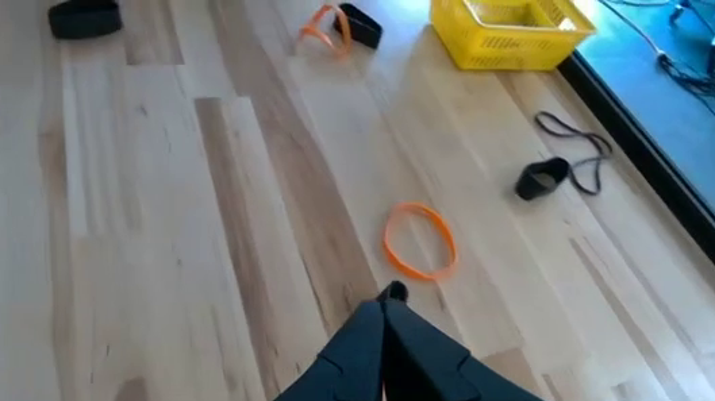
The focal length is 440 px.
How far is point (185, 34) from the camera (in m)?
0.376
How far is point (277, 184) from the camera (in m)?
0.315
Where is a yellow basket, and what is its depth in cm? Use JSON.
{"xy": [503, 34], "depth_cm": 41.5}
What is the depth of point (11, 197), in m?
0.260
